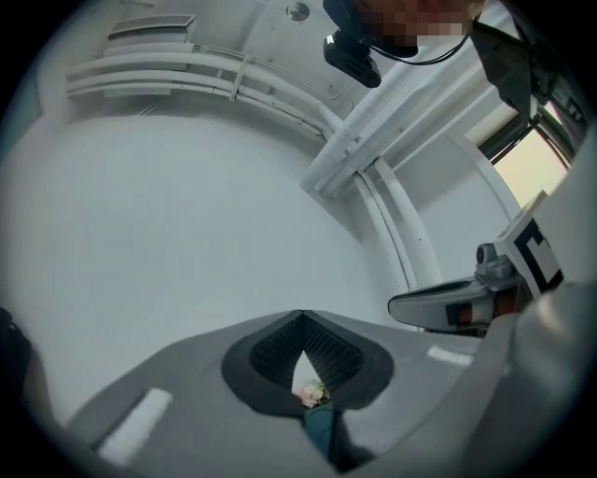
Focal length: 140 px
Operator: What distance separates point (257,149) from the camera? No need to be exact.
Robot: 100 cm
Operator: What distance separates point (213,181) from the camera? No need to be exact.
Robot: 68 cm
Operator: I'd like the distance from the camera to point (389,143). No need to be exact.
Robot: 71 cm
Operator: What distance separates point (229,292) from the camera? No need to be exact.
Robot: 50 cm
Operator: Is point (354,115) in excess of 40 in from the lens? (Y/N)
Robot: N
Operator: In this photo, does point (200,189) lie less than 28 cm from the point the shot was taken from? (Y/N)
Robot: N
